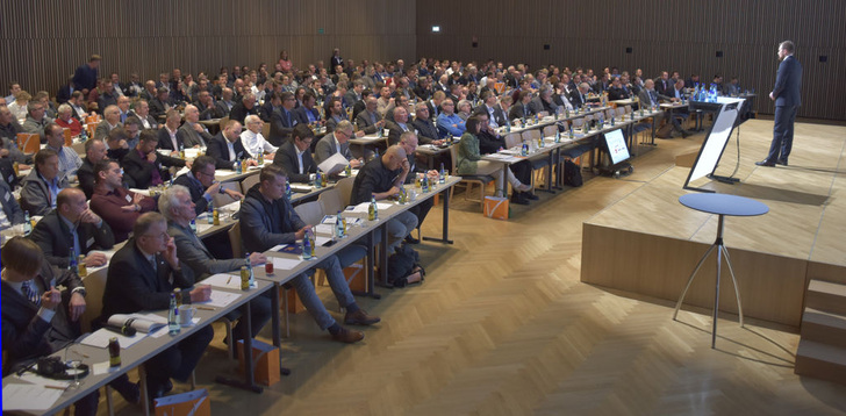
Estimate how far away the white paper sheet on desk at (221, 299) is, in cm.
487.1
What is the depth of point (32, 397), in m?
3.621
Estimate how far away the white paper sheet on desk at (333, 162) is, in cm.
857.8
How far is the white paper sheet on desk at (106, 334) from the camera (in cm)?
427.7
